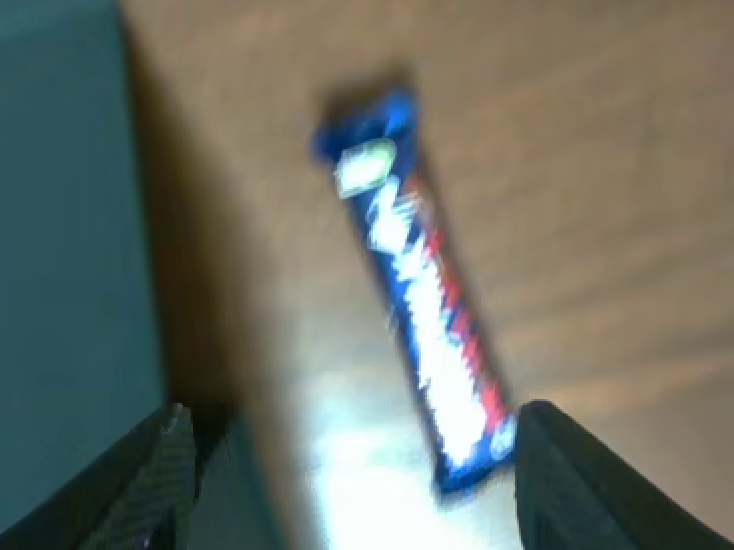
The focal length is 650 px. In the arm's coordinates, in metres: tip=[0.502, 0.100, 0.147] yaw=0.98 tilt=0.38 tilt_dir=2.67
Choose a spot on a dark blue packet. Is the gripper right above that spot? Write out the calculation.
Dark blue packet: at (364, 142)
Going straight down, the gripper lands at: (367, 285)
Offset right in the image ~ -0.001 m
Offset up in the image ~ 0.054 m
Image right, in the arm's axes = (cos(yaw), sin(yaw)) = (cos(0.98), sin(0.98)) = (0.557, 0.830)
Image up, in the arm's axes = (-sin(yaw), cos(yaw)) = (-0.830, 0.557)
Move = offset right * image right + offset up * image up = -0.001 * (0.557, 0.830) + 0.054 * (-0.830, 0.557) = (-0.045, 0.029) m
Goal = tip + move = (0.502, 0.100) + (-0.045, 0.029) = (0.457, 0.129) m
Length of the move = sqrt((-0.045)**2 + 0.029**2) = 0.054 m
Lined up (within 0.02 m)? 0.054 >= 0.02, so no
